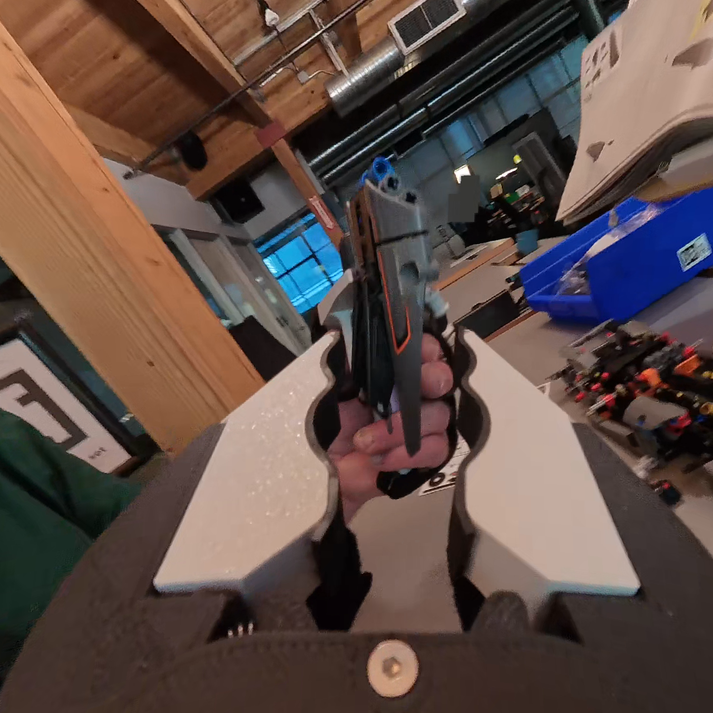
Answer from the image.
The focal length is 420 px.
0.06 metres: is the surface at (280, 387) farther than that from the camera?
Yes

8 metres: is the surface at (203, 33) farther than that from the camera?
No

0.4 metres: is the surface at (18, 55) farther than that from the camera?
Yes

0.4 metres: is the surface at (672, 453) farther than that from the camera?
No

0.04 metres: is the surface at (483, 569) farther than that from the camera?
Yes

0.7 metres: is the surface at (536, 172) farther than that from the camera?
Yes

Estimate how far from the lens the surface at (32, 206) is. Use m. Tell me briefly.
0.752 metres or so.

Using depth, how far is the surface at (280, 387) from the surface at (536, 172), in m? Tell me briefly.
Estimated: 1.900 metres.

